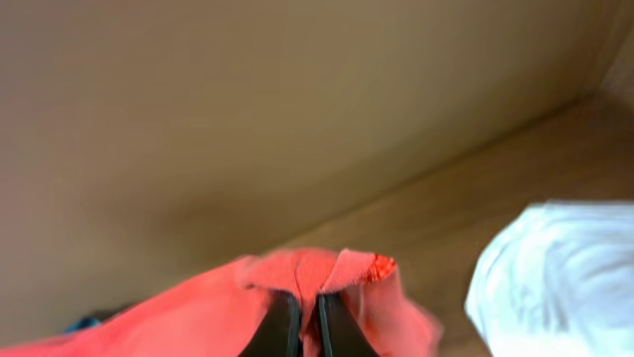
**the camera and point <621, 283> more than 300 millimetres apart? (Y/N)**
Y

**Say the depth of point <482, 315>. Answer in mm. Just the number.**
470

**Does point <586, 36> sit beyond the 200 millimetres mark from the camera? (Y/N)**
Y

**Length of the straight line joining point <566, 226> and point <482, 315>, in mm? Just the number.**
191

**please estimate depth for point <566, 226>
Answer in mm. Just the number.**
491

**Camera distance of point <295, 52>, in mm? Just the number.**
364

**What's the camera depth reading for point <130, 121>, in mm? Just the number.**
374

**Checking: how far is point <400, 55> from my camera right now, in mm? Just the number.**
404

